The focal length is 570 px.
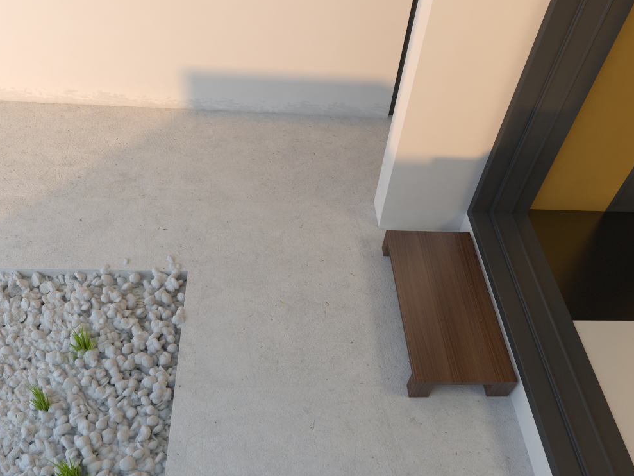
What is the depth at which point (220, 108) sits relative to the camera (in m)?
2.94

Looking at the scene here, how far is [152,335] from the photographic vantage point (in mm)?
1951

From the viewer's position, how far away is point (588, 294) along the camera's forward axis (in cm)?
210

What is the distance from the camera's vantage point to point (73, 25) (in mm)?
2604

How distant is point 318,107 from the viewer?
297 cm

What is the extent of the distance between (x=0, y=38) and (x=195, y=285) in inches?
59.3

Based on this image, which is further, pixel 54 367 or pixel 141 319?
pixel 141 319

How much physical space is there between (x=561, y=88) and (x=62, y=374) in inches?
75.4

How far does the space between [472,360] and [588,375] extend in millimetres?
379

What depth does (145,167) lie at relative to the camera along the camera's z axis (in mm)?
2591

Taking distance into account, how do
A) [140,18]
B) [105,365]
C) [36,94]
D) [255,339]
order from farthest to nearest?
[36,94] > [140,18] > [255,339] > [105,365]

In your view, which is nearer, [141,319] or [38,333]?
[38,333]

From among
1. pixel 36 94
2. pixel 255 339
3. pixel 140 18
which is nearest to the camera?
pixel 255 339

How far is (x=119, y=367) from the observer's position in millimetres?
1862

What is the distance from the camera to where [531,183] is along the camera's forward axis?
2271 mm

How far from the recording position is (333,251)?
7.63 ft

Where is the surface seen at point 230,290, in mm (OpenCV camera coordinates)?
(-327, 200, 2132)

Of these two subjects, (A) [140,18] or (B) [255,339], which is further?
(A) [140,18]

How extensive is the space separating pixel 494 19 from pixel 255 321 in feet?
4.15

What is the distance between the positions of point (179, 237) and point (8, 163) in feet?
2.90

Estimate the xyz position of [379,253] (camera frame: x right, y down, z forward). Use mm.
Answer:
(257, 63, 2342)

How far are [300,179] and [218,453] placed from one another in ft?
4.40

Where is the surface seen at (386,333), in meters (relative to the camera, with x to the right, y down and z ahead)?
(0.25, 0.35, 2.06)
